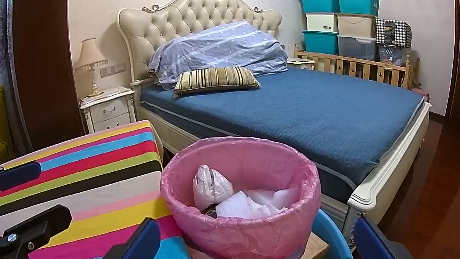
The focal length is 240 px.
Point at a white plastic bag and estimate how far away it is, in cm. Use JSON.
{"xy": [212, 187], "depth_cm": 41.2}
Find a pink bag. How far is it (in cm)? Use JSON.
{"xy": [263, 249], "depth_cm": 27.0}
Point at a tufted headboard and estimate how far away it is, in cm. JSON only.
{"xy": [204, 7], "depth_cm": 204.5}
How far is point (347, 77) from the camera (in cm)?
202.4
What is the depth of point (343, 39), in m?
2.836
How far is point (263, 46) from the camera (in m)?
2.030
